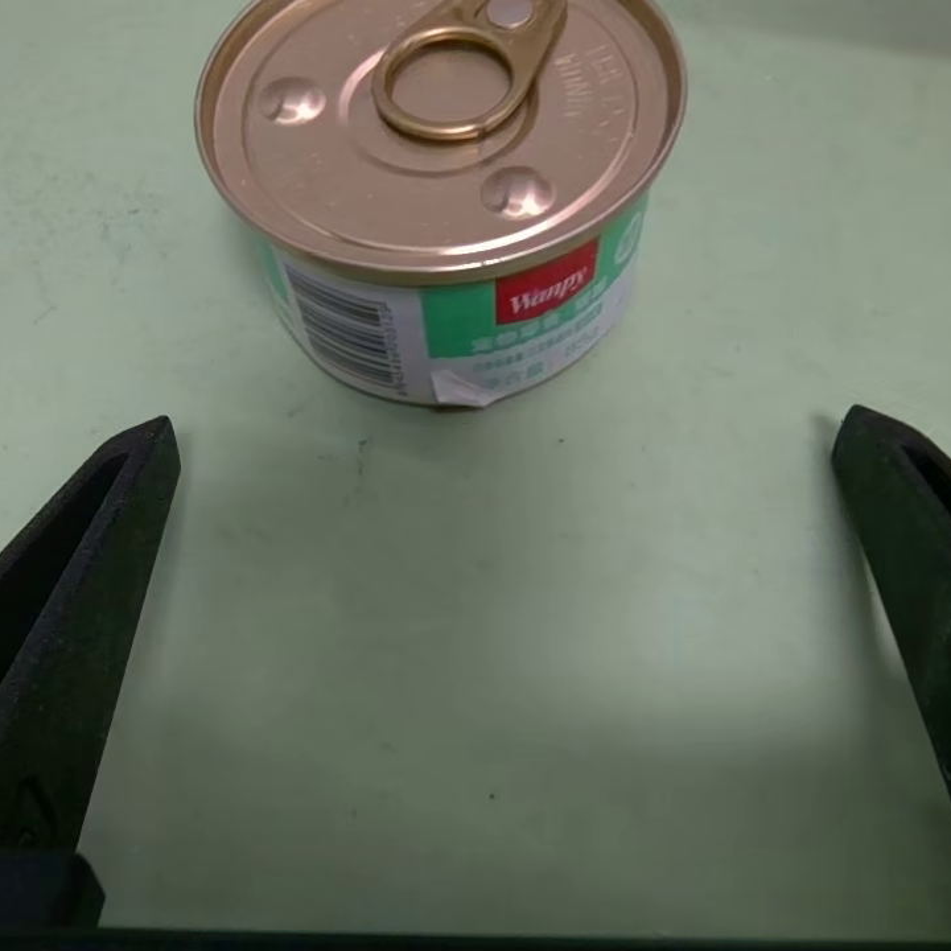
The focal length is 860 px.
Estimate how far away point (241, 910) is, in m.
0.107
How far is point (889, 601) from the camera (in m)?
0.103
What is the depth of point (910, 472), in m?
0.099
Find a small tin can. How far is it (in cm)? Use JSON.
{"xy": [435, 136], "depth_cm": 11.6}
